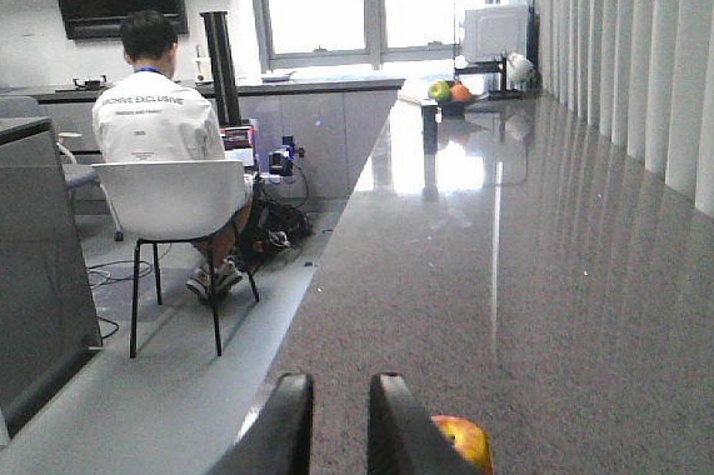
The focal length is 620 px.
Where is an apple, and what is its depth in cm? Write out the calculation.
Location: (472, 441)
Edges: (450, 415), (492, 469)
Size in pixels = sqrt((492 - 450)**2 + (469 - 415)**2) = 68 px
Physical size ~ 5.2 cm
Depth = focal length * physical size / size in pixels = 620 * 5.2 / 68 = 47.4 cm
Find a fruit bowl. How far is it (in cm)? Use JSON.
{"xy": [449, 94], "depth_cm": 227.4}
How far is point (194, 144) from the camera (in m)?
2.274
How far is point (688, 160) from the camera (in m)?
1.214
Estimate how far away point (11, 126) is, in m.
2.075
